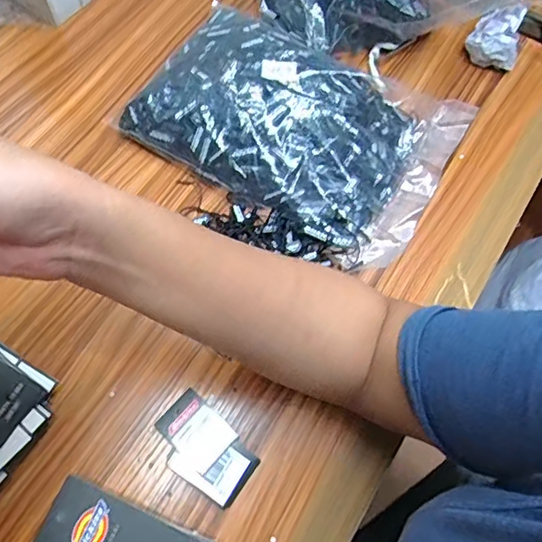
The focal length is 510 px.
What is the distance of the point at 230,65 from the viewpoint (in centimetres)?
44.2

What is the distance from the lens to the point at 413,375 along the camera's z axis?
29.0cm

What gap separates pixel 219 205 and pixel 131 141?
0.106 metres

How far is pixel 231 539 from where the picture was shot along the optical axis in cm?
35.6

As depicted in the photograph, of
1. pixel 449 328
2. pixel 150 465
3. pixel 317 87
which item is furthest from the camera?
pixel 317 87

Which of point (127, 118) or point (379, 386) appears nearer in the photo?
point (379, 386)

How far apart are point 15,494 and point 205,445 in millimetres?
135

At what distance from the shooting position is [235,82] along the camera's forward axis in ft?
1.433

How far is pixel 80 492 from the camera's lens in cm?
34.0

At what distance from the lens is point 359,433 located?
388mm

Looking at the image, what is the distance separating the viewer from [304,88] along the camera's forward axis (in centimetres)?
44.2

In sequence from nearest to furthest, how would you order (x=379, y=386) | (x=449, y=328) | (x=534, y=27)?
1. (x=449, y=328)
2. (x=379, y=386)
3. (x=534, y=27)

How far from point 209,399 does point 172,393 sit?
2.8 centimetres

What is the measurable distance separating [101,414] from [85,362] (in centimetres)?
4.1

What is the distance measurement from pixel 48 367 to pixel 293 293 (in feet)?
0.717

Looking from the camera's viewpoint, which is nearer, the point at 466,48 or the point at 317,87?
the point at 317,87

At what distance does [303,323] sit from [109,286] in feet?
0.369

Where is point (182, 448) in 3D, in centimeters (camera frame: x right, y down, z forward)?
(-6.5, 12.8, 37.1)

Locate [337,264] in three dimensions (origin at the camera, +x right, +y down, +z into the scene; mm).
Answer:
(55, -6, 432)

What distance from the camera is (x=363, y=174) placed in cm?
44.8

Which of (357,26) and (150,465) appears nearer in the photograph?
(150,465)

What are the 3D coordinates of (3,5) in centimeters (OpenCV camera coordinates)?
(-29.4, -29.2, 52.1)

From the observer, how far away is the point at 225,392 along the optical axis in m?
0.395
